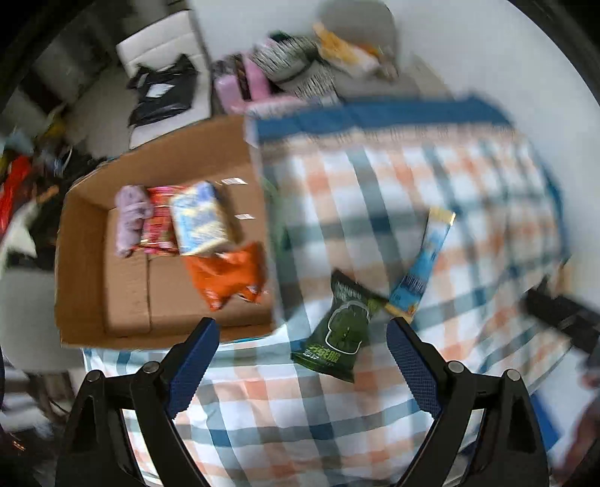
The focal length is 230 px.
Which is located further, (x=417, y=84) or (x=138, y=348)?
(x=417, y=84)

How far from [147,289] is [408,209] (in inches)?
16.58

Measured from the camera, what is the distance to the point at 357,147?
0.342m

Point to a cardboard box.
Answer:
(82, 262)

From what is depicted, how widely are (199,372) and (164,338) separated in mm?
241

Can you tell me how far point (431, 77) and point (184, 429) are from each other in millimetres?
1363

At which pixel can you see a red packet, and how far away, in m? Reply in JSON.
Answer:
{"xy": [159, 221], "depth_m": 0.294}

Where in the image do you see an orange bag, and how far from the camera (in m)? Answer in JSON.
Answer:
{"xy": [226, 277], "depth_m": 0.257}

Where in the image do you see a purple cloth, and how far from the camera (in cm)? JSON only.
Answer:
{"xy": [129, 214], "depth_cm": 27.4}

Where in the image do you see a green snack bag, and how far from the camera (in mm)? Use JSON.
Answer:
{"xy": [341, 330], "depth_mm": 251}

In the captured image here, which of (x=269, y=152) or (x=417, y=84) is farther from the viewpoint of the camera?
(x=417, y=84)

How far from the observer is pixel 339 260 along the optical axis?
0.306 m

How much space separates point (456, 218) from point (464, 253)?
0.194ft

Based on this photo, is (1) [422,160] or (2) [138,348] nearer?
(2) [138,348]

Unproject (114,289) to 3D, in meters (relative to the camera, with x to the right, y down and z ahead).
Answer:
(-0.324, 0.060, 0.297)

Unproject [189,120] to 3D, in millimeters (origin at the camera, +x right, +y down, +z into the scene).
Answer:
(-465, -558, 756)

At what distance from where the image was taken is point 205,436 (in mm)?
238

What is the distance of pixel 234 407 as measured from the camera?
10.12 inches

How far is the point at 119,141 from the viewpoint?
2.506 ft

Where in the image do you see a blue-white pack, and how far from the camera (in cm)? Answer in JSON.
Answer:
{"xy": [196, 219], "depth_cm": 26.9}

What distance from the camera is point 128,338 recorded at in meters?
0.268

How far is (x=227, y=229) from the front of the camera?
29.8 cm

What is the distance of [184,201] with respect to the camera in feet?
0.902
